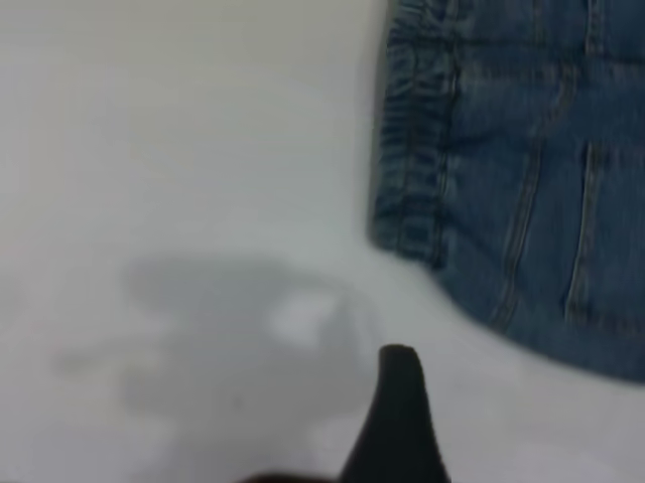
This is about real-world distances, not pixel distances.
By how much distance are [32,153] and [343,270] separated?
7.20 inches

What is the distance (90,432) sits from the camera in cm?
31.9

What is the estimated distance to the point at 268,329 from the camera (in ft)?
1.119

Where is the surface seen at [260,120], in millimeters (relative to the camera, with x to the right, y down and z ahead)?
(-41, -76, 365)

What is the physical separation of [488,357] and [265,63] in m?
0.217

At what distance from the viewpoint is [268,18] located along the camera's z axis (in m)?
0.373

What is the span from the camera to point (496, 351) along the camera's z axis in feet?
1.172

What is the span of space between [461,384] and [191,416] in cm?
14.9

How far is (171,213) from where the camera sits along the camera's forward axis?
1.146 ft

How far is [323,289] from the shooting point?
35.0cm

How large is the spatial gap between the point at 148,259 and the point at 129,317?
0.033 metres

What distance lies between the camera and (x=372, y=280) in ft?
1.163

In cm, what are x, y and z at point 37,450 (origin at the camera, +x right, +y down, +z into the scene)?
(-14.7, 10.2, 31.4)

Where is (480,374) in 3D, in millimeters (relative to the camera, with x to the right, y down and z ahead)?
(86, 72, 354)

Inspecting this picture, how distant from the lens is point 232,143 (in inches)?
14.19

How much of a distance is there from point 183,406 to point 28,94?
0.633 feet

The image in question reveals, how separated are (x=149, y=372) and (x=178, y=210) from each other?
3.57 inches

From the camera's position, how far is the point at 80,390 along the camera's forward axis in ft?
1.059
